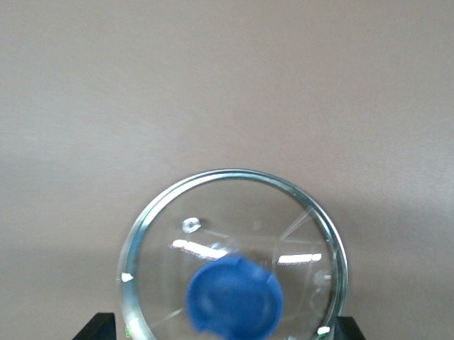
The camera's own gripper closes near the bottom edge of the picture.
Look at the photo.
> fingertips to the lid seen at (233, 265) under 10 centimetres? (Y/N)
Y
